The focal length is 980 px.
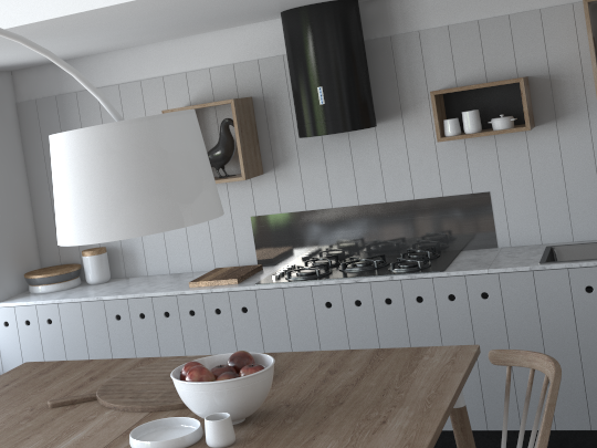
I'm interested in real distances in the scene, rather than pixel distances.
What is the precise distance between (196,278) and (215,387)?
287 centimetres

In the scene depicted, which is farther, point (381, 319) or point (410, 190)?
point (410, 190)

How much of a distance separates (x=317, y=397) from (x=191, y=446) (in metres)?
0.49

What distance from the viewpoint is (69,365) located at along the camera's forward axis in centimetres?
393

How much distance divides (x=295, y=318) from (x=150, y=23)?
168 centimetres

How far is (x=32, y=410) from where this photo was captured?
3345mm

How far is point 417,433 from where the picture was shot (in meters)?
2.70

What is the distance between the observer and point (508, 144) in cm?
523

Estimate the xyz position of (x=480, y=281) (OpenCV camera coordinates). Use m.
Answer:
(0.85, 0.26, 4.82)

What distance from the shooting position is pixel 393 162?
214 inches

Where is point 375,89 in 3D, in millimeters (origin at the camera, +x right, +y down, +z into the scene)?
(414, -737, 5391)

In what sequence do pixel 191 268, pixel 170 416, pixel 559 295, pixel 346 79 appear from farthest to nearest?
pixel 191 268 > pixel 346 79 > pixel 559 295 > pixel 170 416

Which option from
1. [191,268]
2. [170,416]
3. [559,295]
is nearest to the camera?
[170,416]

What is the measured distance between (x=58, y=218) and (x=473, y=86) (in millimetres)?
2993

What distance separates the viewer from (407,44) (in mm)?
5301

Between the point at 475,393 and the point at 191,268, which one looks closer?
the point at 475,393

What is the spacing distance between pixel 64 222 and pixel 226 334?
2.88 metres

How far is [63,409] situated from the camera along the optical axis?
3.31m

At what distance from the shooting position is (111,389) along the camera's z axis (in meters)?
3.42

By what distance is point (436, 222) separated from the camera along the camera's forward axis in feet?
17.8

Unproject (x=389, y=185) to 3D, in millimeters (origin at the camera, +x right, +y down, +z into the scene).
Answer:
(491, -215, 5454)

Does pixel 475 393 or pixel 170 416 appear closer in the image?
pixel 170 416

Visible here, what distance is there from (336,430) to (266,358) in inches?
14.0
